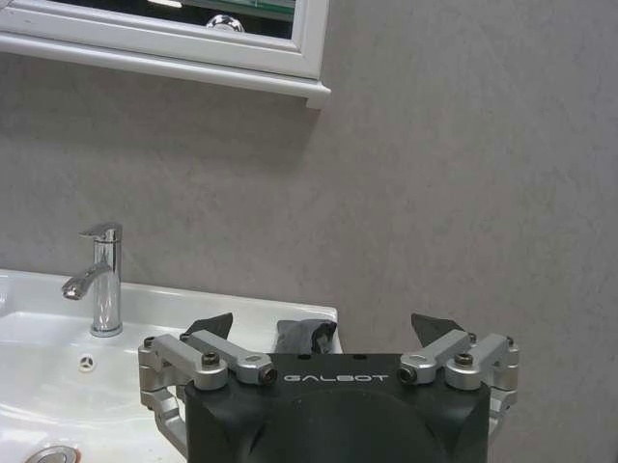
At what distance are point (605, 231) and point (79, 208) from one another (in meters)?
0.95

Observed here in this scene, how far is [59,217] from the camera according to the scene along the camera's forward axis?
66.2cm

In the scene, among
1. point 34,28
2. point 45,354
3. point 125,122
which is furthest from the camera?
point 125,122

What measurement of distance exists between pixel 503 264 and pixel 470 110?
0.29 meters

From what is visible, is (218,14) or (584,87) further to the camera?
(584,87)

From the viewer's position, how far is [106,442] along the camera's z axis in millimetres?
547

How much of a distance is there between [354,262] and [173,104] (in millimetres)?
427

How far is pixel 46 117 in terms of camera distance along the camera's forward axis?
632 millimetres

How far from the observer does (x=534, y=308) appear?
709 mm

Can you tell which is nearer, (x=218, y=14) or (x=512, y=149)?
(x=218, y=14)

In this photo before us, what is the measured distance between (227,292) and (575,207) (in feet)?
2.16

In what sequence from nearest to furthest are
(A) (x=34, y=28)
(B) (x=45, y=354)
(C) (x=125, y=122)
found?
(A) (x=34, y=28), (B) (x=45, y=354), (C) (x=125, y=122)

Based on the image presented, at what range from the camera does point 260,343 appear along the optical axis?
0.66 metres

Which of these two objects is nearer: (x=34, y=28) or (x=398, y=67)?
(x=34, y=28)

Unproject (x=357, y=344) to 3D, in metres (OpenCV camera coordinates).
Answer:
(0.106, 0.217, 0.739)

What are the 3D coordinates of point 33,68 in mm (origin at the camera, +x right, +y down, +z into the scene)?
(-450, -278, 618)

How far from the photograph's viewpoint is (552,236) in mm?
684

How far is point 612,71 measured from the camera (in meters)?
0.64

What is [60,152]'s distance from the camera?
0.64m

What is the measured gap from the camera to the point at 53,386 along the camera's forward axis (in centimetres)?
57.2

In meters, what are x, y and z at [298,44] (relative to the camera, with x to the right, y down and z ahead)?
(-0.007, -0.272, 0.534)

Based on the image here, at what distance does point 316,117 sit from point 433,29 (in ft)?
0.80

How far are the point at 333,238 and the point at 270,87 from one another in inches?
11.41
